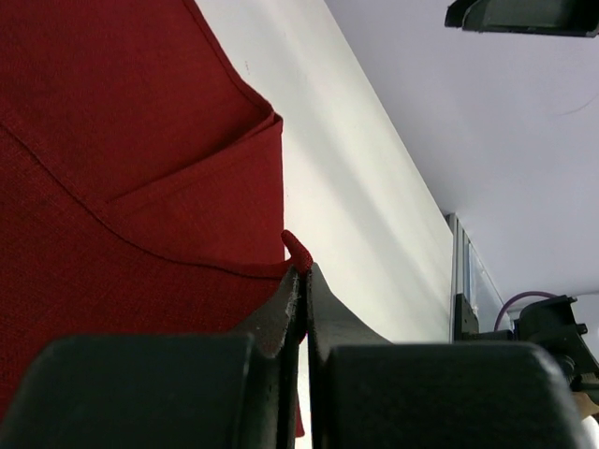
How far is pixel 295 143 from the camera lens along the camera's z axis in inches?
13.38

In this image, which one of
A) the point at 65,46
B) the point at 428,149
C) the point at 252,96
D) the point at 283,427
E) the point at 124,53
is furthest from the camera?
the point at 428,149

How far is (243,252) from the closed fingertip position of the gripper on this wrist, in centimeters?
9.9

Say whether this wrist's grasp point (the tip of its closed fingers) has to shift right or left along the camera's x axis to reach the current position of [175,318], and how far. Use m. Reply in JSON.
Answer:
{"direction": "left", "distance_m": 0.058}

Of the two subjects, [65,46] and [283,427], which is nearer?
[283,427]

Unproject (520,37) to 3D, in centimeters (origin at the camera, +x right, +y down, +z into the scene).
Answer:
(31.6, -27.6, 52.9)

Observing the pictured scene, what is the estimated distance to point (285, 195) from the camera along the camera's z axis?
0.296m

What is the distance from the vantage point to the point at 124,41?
218 mm

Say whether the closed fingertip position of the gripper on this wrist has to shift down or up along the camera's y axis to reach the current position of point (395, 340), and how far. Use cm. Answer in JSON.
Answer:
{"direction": "down", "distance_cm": 9.9}

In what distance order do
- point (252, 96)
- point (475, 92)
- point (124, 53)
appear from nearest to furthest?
point (124, 53)
point (252, 96)
point (475, 92)

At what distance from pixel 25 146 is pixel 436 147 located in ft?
2.053

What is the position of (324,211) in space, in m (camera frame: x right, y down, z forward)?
(0.018, -0.014, 0.342)

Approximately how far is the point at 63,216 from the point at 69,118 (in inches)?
2.04

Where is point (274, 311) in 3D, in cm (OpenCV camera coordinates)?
(-0.8, 2.2, 9.6)

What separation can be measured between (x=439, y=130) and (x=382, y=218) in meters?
0.288

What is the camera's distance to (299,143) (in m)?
0.346

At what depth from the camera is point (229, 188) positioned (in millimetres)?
242

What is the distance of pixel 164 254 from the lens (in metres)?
0.185

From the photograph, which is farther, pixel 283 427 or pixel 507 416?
pixel 283 427

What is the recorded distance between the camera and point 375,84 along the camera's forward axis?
623 mm

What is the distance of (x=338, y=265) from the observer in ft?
1.091

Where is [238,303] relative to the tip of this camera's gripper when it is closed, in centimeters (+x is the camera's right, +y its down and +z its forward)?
(-3.1, 2.0, 3.2)

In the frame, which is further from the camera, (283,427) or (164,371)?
(283,427)

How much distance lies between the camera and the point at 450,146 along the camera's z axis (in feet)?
2.134

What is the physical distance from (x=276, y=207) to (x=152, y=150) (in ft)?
0.317

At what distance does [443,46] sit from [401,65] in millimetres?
68

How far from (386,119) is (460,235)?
282 mm
